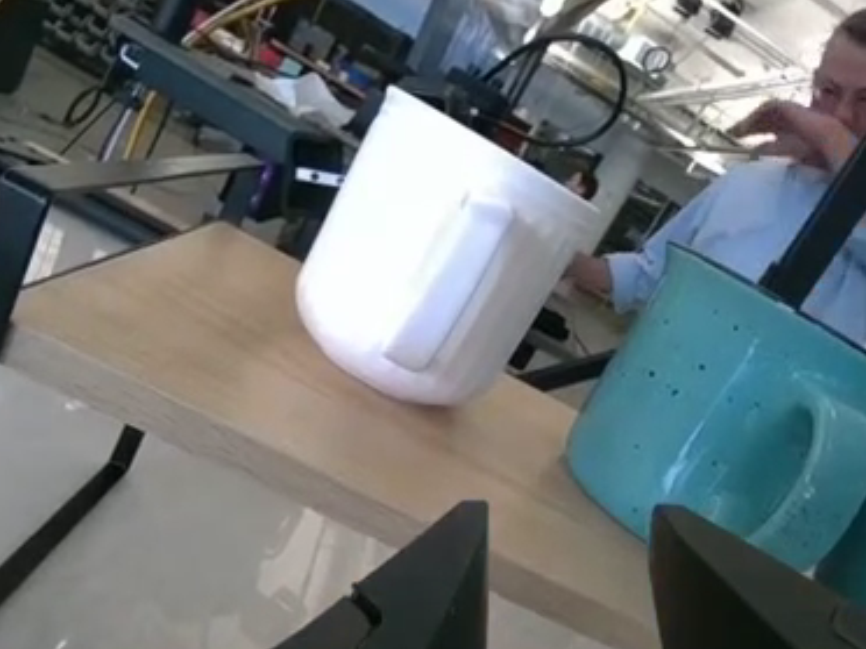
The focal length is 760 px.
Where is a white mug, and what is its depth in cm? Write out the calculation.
Location: (441, 243)
Edge pixels: (362, 379), (501, 148)
Size in pixels = √((501 − 362)² + (379 − 148)²) = 270 px
Real size ≈ 9.1 cm
Depth = focal length × real size ÷ size in pixels = 760 × 9.1 ÷ 270 = 25.6 cm
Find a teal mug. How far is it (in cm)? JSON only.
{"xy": [743, 431], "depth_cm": 25.3}
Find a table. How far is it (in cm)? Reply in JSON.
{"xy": [243, 326], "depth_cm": 25.7}
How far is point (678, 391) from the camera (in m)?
0.267
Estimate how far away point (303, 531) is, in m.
0.441
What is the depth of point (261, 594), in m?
0.376
